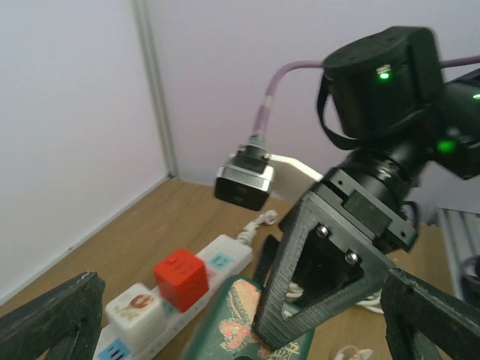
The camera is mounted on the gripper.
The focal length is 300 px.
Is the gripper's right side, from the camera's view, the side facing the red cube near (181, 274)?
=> no
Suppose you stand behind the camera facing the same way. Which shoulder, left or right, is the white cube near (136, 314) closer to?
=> left
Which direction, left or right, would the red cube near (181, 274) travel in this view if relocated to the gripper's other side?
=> right
